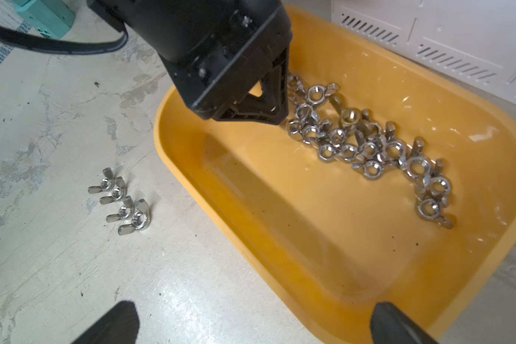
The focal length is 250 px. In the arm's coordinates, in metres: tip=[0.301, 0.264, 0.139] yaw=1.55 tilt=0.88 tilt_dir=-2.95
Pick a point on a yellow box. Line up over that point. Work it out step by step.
Yellow box: at (330, 234)
Going straight down, the gripper lands at: (280, 306)
Gap right in the image ≈ 0.035 m
Gap up in the image ≈ 0.049 m
Image right, in the arm's axes = (cos(yaw), sin(yaw)) = (cos(1.55), sin(1.55)) = (0.021, 1.000)
Image up, in the arm's axes = (-sin(yaw), cos(yaw)) = (-1.000, 0.021)
Move = gap right * image right + gap up * image up = 0.035 * (0.021, 1.000) + 0.049 * (-1.000, 0.021) = (-0.048, 0.036) m
Goal = tip + move = (0.301, 0.264) + (-0.048, 0.036) = (0.253, 0.300) m
Length of the move = sqrt((-0.048)^2 + 0.036^2) = 0.060 m
Lined up already (within 0.02 m)? 0.060 >= 0.02, so no
